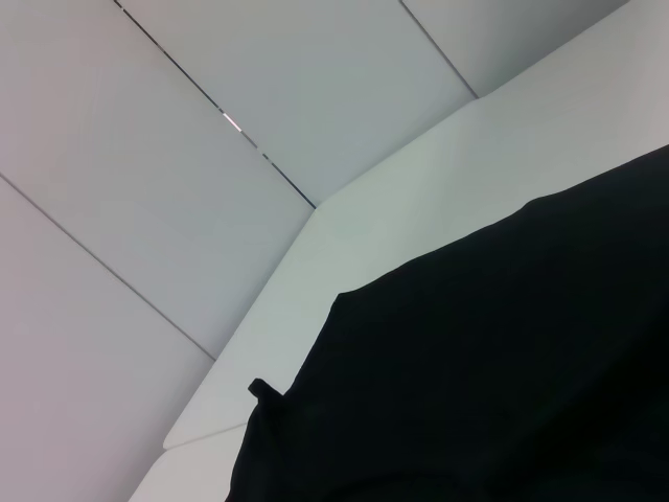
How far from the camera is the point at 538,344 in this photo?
0.444m

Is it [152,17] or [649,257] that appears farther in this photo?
[152,17]

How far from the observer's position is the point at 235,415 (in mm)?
774

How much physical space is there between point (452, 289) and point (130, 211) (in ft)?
2.012

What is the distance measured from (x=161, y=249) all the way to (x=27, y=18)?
1.334 ft

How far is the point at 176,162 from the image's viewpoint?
42.97 inches

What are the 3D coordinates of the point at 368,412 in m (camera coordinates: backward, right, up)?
(-0.546, 0.024, -0.137)

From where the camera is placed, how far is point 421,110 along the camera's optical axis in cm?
106.2

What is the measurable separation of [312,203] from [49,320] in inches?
21.46

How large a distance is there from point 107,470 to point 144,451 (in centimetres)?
5.8

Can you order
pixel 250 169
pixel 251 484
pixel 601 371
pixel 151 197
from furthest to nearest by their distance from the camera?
1. pixel 250 169
2. pixel 151 197
3. pixel 251 484
4. pixel 601 371

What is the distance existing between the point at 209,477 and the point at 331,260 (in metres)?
0.368

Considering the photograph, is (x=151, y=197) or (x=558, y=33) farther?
(x=151, y=197)

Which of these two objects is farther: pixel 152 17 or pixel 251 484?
pixel 152 17

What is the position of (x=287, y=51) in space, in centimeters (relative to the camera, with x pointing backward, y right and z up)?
(-106.9, -8.9, 33.9)

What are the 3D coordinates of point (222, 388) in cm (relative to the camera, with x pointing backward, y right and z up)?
(-88.5, -16.5, -18.8)

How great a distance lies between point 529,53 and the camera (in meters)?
0.945

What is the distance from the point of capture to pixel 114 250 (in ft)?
3.212

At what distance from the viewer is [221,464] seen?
27.55 inches

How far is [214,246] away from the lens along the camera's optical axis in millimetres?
1098

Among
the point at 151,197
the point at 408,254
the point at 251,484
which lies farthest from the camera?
the point at 151,197

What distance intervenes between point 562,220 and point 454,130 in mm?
465

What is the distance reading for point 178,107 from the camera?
3.685 feet
